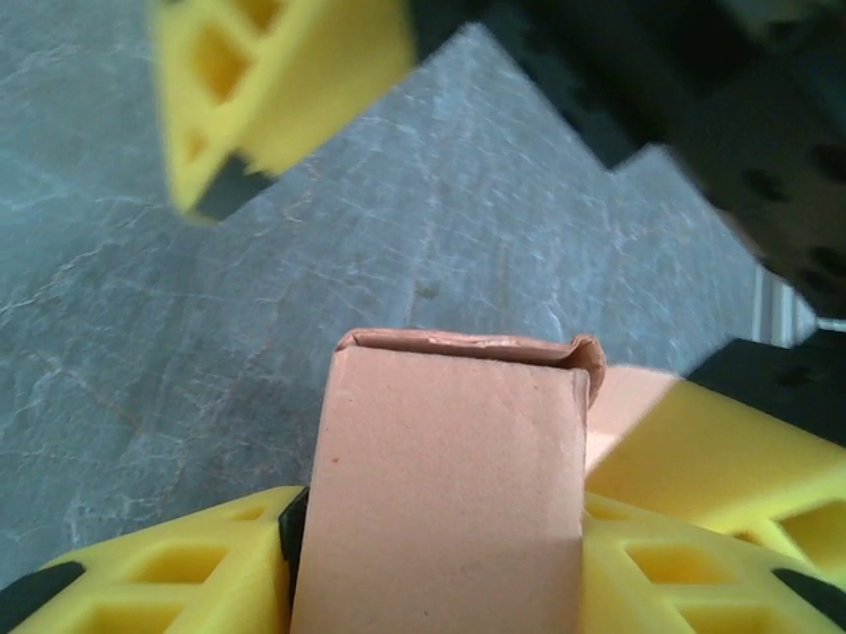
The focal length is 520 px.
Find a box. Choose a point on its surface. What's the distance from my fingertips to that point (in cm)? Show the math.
Where the fingertips would meet: at (423, 510), depth ≈ 9.4 cm
Box: at (444, 518), depth ≈ 7.2 cm
Ahead = object depth - fingertip depth = 7.2 - 9.4 = -2.2 cm
Right of the fingertips ≈ 0.3 cm
Down from the fingertips ≈ -0.7 cm
Total distance = sqrt(ahead^2 + right^2 + down^2) = sqrt((-2.2)^2 + 0.3^2 + (-0.7)^2) = 2.3 cm
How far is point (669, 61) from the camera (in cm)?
8.6
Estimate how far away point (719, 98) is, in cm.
8.0
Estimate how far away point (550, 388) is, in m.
0.076
